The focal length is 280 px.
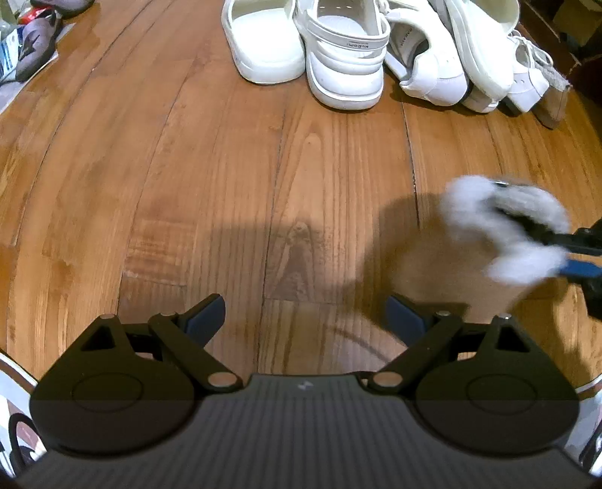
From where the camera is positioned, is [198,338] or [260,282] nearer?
[198,338]

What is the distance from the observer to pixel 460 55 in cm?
22.9

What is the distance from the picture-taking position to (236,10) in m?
0.291

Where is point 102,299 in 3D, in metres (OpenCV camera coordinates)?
(-0.188, 0.061, 0.207)

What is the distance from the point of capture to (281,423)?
0.154 feet

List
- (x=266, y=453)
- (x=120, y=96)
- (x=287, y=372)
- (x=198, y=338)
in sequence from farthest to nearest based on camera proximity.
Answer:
(x=120, y=96)
(x=287, y=372)
(x=198, y=338)
(x=266, y=453)

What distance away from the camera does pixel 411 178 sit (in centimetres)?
26.4

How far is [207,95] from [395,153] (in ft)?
0.720

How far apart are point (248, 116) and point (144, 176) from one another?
0.125 meters

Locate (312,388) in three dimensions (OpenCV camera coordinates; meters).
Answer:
(0.002, 0.036, 0.059)

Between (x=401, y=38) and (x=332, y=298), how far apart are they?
0.315 m

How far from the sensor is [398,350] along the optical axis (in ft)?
0.701

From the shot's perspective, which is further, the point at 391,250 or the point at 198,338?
the point at 391,250

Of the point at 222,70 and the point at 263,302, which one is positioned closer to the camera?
the point at 263,302

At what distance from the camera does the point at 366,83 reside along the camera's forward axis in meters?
0.248

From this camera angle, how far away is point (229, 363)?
0.664 feet

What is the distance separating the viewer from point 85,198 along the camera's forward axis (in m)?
0.235

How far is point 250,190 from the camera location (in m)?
0.250

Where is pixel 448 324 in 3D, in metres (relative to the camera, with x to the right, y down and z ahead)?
(0.050, 0.032, 0.086)

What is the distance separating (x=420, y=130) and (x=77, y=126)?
0.437 meters

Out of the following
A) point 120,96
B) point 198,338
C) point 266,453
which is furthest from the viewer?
point 120,96

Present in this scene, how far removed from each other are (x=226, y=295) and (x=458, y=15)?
0.392 m

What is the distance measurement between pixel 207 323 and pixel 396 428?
93 millimetres
